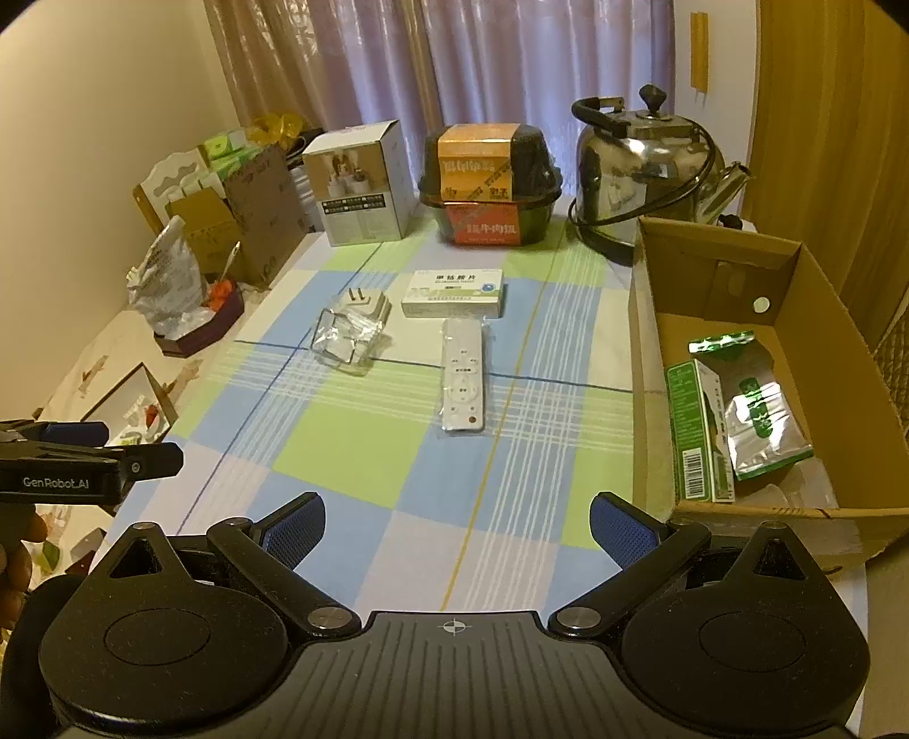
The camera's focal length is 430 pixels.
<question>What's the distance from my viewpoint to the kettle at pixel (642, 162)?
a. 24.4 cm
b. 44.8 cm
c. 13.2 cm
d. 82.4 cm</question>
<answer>b</answer>
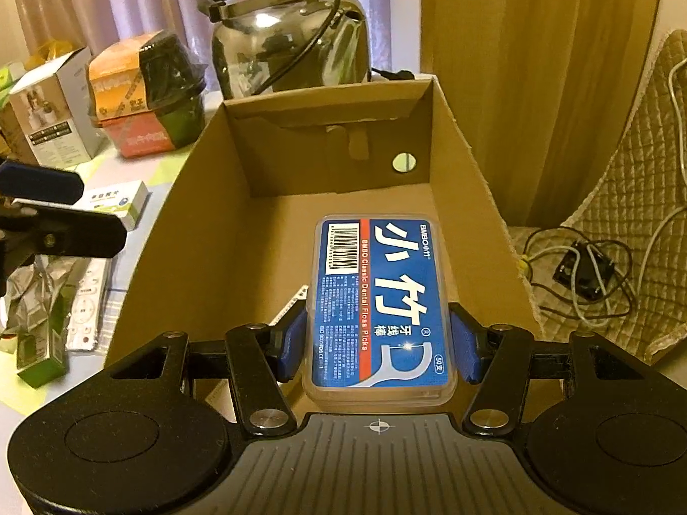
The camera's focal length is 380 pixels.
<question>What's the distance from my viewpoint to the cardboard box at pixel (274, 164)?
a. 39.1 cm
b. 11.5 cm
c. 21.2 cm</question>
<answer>a</answer>
